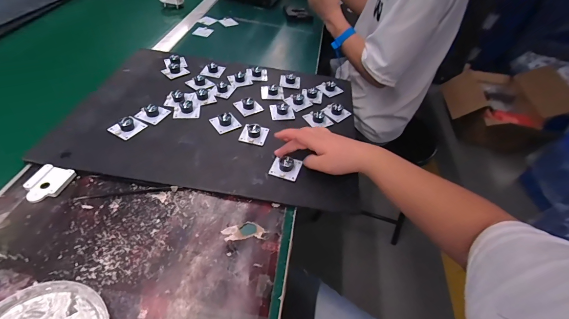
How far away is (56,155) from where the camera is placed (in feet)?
1.359

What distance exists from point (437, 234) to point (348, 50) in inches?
20.61

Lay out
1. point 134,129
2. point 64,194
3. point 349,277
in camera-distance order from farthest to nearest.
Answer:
point 349,277, point 134,129, point 64,194

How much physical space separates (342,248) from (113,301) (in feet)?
2.904

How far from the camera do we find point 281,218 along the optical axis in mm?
386

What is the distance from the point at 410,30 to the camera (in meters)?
0.621

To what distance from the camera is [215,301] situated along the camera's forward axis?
1.026ft

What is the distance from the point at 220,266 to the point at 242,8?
843 mm

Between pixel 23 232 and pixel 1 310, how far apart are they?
91mm

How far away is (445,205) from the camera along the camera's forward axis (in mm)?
358

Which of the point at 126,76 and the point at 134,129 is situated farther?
the point at 126,76

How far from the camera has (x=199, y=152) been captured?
1.456 feet

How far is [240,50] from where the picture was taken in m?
0.736

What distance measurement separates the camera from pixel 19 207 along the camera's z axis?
362 millimetres

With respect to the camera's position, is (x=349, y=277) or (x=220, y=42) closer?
(x=220, y=42)

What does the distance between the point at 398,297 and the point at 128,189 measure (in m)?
1.020

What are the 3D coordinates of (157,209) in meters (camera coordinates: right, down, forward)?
(-0.170, 0.066, 0.382)

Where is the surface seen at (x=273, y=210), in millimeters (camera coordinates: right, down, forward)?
(-16, 71, 397)

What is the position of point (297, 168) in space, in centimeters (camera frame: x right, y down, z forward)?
(2.0, 1.4, 43.9)

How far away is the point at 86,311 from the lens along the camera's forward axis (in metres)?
0.294

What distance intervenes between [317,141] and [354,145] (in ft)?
0.173

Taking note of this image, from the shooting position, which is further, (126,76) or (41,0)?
(41,0)

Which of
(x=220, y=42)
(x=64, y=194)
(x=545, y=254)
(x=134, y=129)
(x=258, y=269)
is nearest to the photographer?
(x=545, y=254)
